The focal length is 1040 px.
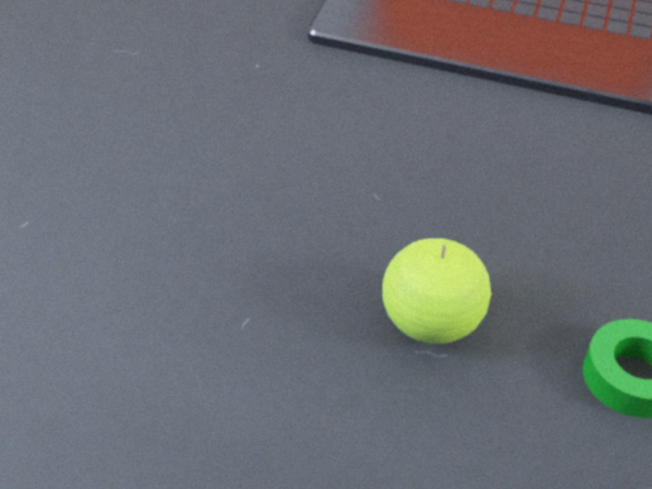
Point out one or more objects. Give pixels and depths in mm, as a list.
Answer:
- laptop [533,17]: 885 mm

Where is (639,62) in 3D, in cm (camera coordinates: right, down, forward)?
(24.8, -14.4, 84.6)

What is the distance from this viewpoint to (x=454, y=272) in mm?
614

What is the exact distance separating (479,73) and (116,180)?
302 mm

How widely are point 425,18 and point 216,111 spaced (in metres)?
0.204

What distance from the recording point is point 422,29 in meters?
0.866

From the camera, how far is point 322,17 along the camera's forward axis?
2.867 ft

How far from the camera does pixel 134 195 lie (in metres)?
0.731

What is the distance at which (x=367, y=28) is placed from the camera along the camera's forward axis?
0.865 m

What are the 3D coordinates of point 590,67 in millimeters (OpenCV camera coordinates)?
(208, -140, 839)

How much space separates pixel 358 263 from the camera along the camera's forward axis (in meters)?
0.696

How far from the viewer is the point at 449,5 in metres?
0.893

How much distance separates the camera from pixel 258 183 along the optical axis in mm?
745
